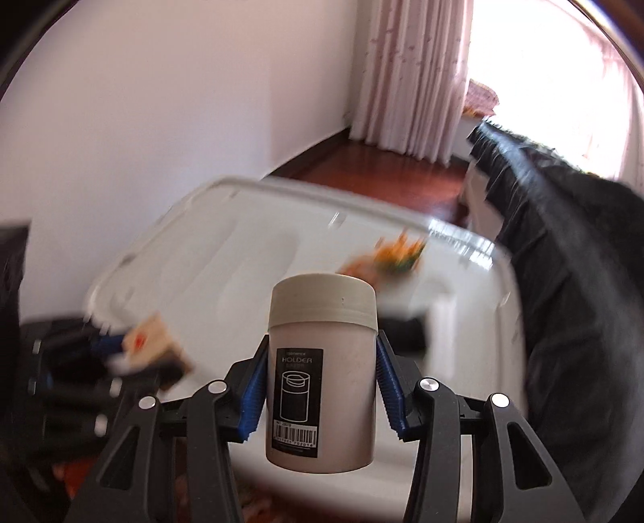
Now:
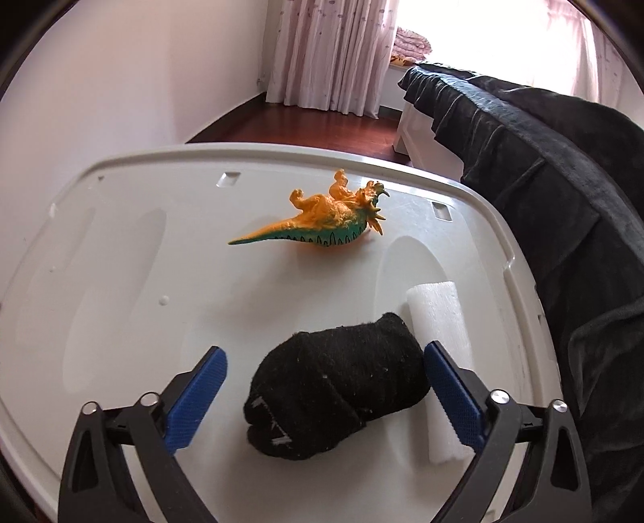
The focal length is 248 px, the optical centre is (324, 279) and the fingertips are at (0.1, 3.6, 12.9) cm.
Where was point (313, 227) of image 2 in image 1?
[385, 263]
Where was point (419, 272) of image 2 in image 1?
[438, 298]
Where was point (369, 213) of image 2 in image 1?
[415, 260]
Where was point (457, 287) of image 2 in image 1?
[458, 311]
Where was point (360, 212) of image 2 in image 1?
[409, 259]
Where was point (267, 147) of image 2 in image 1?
[359, 204]
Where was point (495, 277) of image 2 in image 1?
[488, 308]
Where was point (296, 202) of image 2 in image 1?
[377, 248]
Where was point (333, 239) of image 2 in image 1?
[393, 271]
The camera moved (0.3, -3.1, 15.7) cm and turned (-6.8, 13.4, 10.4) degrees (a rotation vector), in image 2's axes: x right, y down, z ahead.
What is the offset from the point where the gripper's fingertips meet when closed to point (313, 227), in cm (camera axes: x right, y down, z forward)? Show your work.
In image 1: (385, 263)
Lens distortion: small
Without the rotation = (385, 263) rotated by (6.8, -13.4, -10.4) degrees = (320, 228)
Shift in x = 320 - 313 = 7 px, too small to triangulate
Depth ~ 15.7 cm
Right of the camera = (x - centre x) * depth / focal length = (313 - 324) * 15.7 / 248 = -0.7 cm
Down from the camera = (y - centre y) * depth / focal length = (227 - 279) * 15.7 / 248 = -3.3 cm
Offset = (right, down, depth) - fingertips = (-0.7, -3.3, 15.7) - (0.1, 3.6, 12.9) = (-0.8, -6.9, 2.8) cm
Between the fingers? no
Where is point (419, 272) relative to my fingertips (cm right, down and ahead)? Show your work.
In image 1: (438, 298)
Lens distortion: too large to triangulate
Depth ~ 18.4 cm
Right of the camera ~ 7.4 cm
Down from the camera ~ -0.6 cm
Offset = (right, down, depth) - fingertips = (7.4, -0.6, 18.4) - (0.1, 3.6, 12.9) = (7.3, -4.2, 5.5) cm
Between the fingers? no
